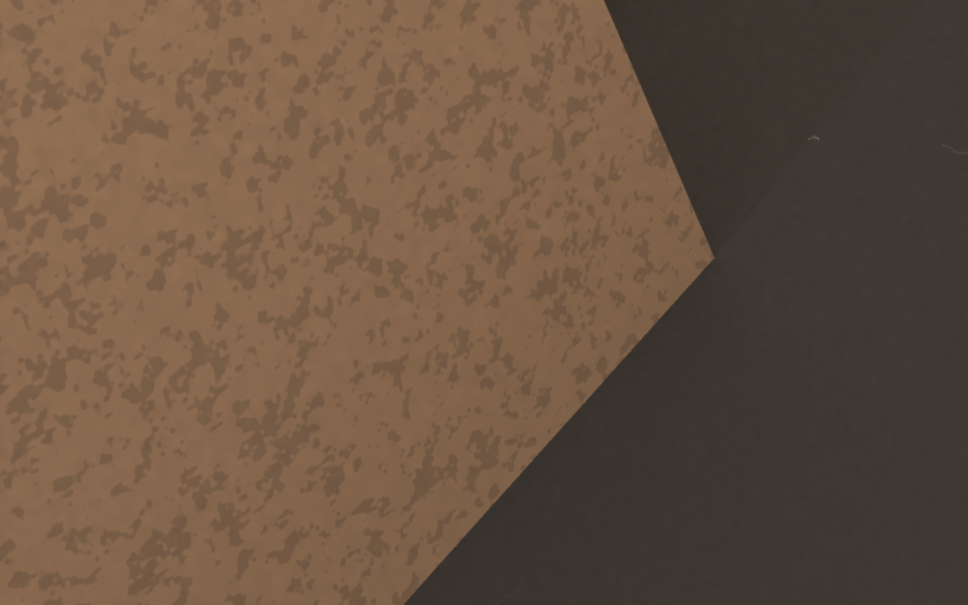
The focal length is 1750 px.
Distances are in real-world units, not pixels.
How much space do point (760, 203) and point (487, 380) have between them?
2.83 inches

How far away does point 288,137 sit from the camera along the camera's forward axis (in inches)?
10.04

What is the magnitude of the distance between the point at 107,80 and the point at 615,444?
4.57 inches

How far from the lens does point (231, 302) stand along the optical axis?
256 mm

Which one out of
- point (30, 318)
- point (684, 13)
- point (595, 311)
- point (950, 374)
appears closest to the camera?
point (30, 318)

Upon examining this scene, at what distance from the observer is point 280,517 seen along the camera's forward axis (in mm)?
274

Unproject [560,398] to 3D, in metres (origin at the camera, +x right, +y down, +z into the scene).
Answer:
(0.014, 0.017, 0.311)

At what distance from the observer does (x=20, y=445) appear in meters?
0.239

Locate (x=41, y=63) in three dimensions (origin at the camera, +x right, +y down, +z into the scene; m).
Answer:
(-0.057, -0.031, 0.226)

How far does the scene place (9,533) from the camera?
0.242m

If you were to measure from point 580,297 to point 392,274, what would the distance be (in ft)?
0.144

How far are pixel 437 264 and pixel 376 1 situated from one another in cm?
4.5

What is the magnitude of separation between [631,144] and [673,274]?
0.030 metres

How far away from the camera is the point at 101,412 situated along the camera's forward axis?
0.247m

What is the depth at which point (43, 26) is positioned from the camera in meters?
0.224

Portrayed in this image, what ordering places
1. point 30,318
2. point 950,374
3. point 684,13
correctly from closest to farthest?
1. point 30,318
2. point 950,374
3. point 684,13

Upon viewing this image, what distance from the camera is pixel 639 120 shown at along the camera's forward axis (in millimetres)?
304

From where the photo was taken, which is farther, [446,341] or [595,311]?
[595,311]

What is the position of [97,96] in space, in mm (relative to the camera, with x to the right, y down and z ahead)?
(-51, -27, 232)

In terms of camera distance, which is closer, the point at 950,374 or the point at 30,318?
the point at 30,318

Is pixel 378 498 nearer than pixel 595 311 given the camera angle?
Yes

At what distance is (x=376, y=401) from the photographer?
0.922 feet

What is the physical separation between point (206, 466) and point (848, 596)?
0.098 meters
